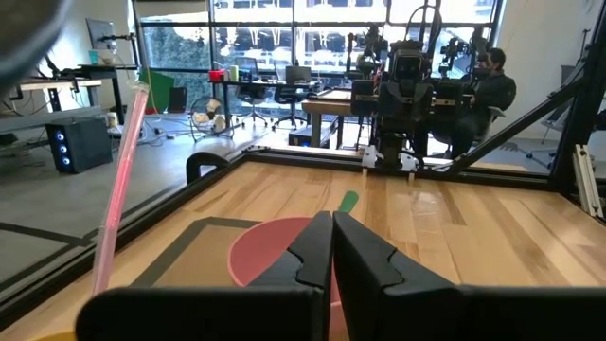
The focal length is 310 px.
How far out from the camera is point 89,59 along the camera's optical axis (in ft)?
11.91

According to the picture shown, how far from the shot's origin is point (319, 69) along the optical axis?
13.834ft

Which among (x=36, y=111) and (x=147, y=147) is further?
(x=147, y=147)

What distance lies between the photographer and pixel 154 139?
4236mm

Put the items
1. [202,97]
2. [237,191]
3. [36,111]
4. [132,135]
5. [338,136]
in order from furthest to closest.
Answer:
[202,97]
[36,111]
[338,136]
[237,191]
[132,135]

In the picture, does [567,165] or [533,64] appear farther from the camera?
[533,64]

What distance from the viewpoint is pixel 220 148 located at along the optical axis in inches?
148.32

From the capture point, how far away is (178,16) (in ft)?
14.74

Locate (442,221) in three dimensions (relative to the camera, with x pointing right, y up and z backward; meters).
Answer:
(0.238, -0.083, -0.528)

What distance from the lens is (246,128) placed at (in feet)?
14.89

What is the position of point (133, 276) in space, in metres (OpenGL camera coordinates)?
(-0.210, -0.126, -0.373)

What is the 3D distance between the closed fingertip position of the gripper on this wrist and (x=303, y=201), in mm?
482

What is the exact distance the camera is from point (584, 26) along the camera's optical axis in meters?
3.36

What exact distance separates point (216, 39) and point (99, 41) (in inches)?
58.45

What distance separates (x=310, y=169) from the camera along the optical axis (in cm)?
76.9

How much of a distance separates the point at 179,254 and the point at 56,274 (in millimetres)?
135

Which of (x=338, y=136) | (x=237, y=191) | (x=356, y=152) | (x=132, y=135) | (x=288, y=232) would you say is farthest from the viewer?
(x=338, y=136)

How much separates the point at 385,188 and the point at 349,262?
60.7cm

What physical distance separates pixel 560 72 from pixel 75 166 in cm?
539.4

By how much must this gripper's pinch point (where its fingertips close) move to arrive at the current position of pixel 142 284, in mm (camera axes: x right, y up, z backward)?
(-202, -112, -249)

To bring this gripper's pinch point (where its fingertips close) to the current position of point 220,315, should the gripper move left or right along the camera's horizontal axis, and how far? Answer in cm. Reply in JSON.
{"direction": "left", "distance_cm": 2.0}

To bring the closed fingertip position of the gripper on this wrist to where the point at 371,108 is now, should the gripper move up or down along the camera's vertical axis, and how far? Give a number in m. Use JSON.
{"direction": "up", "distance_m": 0.138}

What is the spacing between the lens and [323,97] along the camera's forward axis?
2.26 metres

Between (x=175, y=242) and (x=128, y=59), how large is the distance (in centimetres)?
424.0

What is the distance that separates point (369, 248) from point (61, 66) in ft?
14.98

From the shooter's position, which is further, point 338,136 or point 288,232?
point 338,136

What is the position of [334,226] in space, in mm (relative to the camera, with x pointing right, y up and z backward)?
(9, -16, -92)
